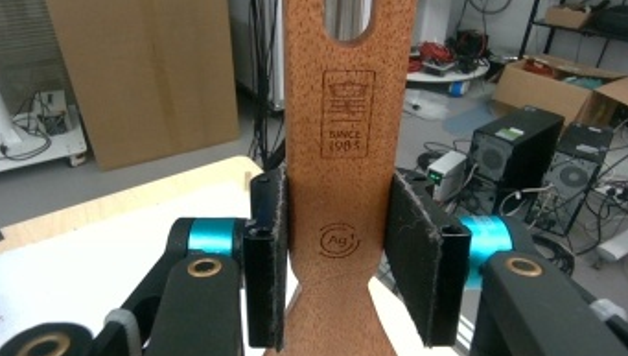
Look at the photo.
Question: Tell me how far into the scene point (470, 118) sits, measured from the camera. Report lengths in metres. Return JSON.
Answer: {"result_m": 2.52}

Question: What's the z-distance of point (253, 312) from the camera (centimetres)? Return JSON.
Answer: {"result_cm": 7}

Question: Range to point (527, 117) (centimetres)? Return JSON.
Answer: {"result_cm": 166}

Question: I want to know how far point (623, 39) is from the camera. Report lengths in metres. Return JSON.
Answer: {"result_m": 2.36}

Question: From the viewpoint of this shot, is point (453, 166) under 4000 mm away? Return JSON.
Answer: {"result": true}

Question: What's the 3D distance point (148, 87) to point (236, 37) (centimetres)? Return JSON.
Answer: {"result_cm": 68}

